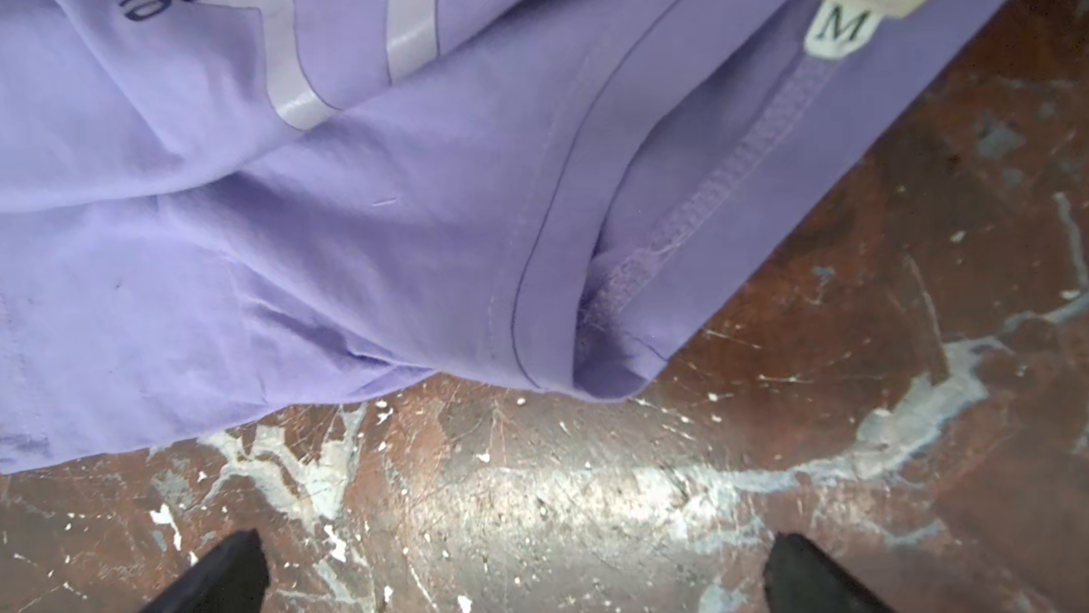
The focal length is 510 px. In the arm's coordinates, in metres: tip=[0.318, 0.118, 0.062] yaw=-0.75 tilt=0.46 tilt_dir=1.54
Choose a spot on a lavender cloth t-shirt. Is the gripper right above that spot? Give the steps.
Lavender cloth t-shirt: at (326, 102)
Going straight down, the gripper lands at: (563, 428)
Offset right in the picture ≈ -0.054 m
Offset up in the picture ≈ 0.083 m
Picture right, in the arm's axes = (cos(yaw), sin(yaw)) = (cos(-0.75), sin(-0.75)) = (0.732, -0.682)
Picture up, in the arm's axes = (-sin(yaw), cos(yaw)) = (0.682, 0.732)
Move = offset right × picture right + offset up × picture up = -0.054 × (0.732, -0.682) + 0.083 × (0.682, 0.732) = (0.017, 0.098) m
Goal = tip + move = (0.318, 0.118) + (0.017, 0.098) = (0.335, 0.216) m
Distance to move = √(0.017² + 0.098²) = 0.099 m
Lined up (within 0.02 m)? 0.099 ≥ 0.02, so no
